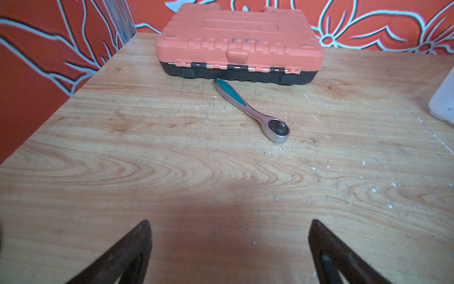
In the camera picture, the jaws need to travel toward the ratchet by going up.
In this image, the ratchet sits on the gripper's right.
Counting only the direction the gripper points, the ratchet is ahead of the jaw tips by 152 millimetres.
